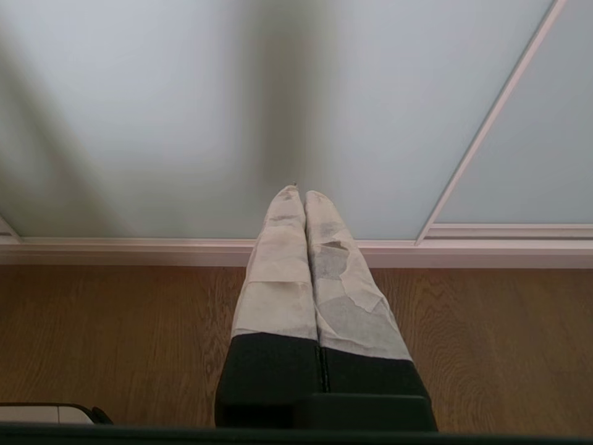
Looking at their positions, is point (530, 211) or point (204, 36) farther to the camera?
point (530, 211)

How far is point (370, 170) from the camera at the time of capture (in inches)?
25.52

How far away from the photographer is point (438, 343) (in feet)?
2.709

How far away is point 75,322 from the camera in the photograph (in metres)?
0.766

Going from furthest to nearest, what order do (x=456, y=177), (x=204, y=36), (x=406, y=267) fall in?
1. (x=406, y=267)
2. (x=456, y=177)
3. (x=204, y=36)

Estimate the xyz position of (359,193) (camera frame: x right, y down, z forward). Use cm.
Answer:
(10.7, -5.0, 69.4)

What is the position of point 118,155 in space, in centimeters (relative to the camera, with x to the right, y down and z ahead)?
(-27.2, -10.3, 59.5)

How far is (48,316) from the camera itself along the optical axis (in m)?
0.766

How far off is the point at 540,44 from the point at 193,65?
405 mm

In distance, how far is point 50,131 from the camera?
552mm

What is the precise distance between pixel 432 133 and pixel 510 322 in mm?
512

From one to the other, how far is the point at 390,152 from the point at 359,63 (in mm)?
164

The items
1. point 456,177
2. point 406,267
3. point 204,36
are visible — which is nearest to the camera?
point 204,36

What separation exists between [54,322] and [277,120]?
23.89 inches

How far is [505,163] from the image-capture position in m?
0.651

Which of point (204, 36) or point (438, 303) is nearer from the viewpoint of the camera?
point (204, 36)

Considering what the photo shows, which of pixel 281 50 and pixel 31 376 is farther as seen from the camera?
pixel 31 376

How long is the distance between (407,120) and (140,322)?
61.4 cm

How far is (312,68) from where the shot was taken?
1.609 ft

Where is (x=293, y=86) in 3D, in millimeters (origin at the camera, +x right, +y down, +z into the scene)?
(-4, -172, 511)

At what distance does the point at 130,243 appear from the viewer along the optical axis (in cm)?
79.8

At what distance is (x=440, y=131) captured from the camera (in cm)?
58.1

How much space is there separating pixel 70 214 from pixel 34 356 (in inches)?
11.10
